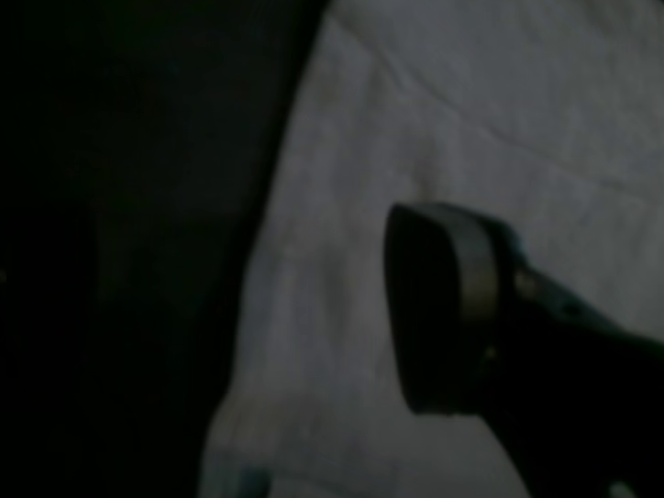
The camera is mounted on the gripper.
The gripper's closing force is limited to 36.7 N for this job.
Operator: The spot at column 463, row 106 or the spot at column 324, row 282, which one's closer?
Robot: the spot at column 324, row 282
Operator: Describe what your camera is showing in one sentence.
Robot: A dim, blurry view shows a pale grey cloth with a line across its upper part on a dark background, with a dark gripper-like shape reaching in from the lower right.
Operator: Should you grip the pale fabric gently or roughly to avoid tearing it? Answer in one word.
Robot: Gently
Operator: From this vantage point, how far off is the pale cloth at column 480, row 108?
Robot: approximately 18 cm
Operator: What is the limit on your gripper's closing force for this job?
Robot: 36.7 N
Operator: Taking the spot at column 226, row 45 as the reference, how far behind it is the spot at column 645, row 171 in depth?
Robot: approximately 12 cm
